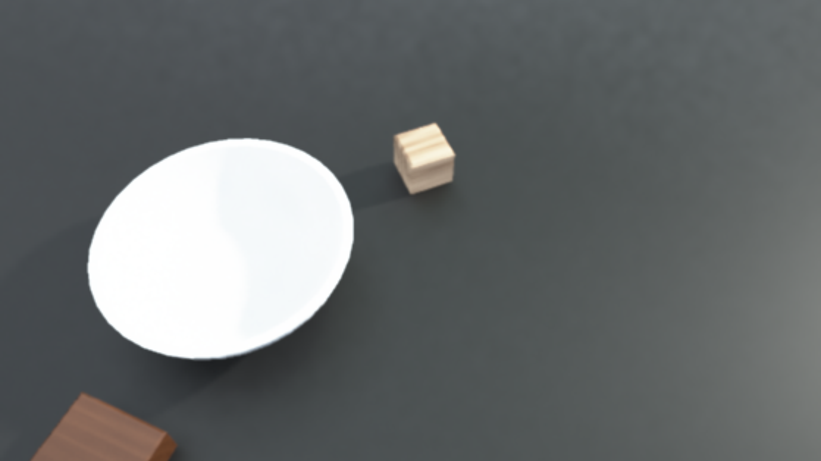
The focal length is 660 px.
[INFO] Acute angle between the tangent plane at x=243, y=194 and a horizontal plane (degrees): 44
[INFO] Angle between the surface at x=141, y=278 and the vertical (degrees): 43
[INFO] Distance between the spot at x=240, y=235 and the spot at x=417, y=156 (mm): 76
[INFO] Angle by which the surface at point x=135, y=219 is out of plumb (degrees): 28
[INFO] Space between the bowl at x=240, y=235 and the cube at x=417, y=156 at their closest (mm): 32
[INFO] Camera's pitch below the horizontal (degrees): 56
